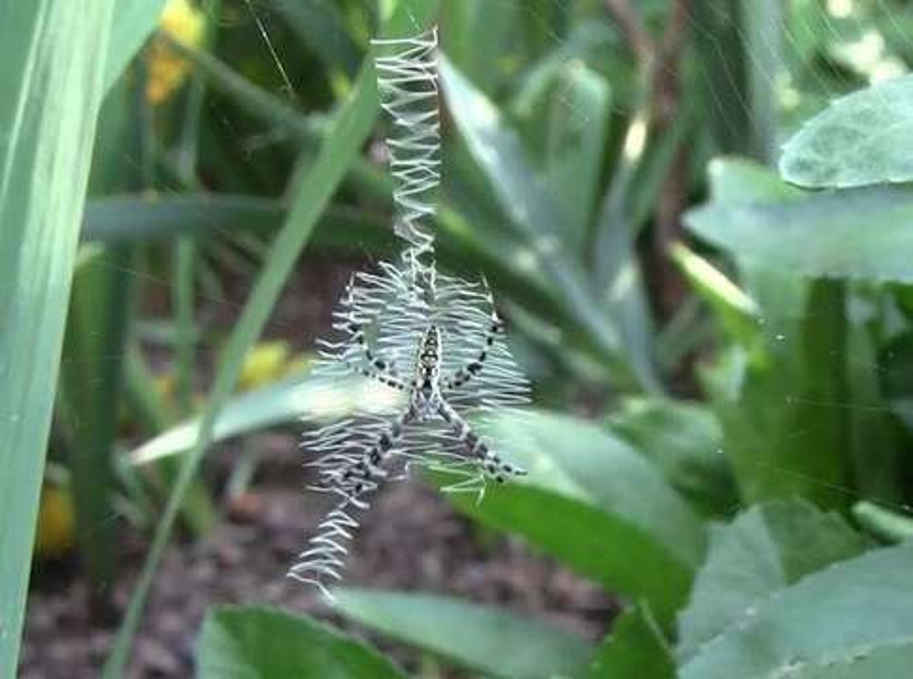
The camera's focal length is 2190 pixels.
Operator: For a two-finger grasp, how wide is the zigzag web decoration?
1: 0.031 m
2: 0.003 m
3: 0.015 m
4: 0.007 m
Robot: 1
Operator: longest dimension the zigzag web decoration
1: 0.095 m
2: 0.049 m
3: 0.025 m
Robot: 1
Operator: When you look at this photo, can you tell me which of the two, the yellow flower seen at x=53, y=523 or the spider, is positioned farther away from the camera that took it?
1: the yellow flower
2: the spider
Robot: 1
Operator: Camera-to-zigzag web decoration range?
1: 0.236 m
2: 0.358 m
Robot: 2
